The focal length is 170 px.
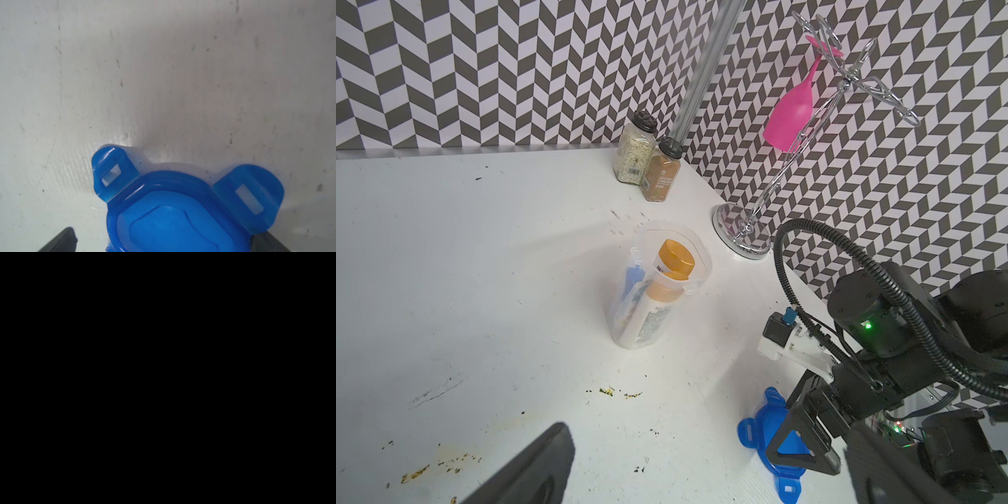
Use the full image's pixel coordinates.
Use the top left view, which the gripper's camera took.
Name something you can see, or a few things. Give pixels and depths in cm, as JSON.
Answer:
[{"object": "tabbed blue plastic lid", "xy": [174, 225], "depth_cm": 8.9}]

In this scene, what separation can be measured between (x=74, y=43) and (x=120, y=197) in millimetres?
78

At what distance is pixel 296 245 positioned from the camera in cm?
9.0

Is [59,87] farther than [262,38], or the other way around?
[59,87]

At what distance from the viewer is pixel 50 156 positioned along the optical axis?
108 millimetres

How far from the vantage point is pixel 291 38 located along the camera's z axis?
66mm

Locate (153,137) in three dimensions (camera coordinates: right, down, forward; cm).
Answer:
(-0.8, 0.6, 8.8)

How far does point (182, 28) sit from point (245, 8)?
22 mm

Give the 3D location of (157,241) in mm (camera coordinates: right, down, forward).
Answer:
(-6, 62, 94)

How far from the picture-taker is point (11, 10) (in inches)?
3.29

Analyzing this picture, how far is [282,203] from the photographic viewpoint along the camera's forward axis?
0.085 metres

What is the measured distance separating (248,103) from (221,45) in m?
0.024

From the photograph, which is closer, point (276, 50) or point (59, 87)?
point (276, 50)

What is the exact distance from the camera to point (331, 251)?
8.7cm

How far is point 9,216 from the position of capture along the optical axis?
0.143 m

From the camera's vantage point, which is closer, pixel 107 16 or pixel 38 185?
pixel 107 16

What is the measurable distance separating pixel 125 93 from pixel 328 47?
0.078 metres

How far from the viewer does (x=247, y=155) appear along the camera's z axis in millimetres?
82
